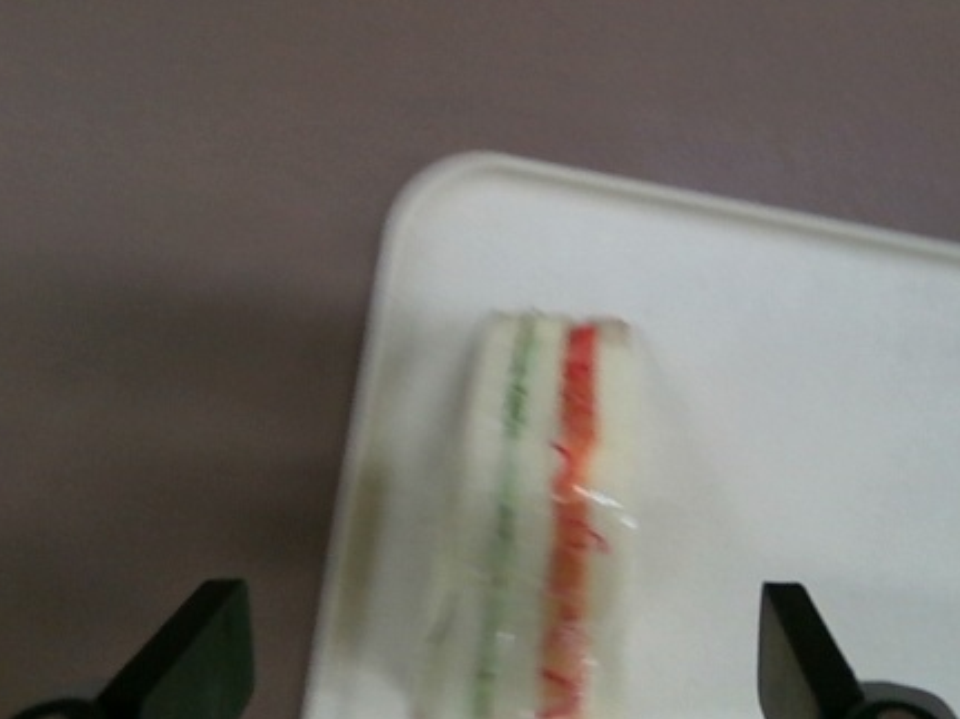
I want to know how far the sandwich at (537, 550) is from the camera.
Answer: 244 millimeters
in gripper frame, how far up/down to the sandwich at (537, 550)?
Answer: Down: 27 millimeters
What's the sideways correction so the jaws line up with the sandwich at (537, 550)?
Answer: Right: 2 millimeters
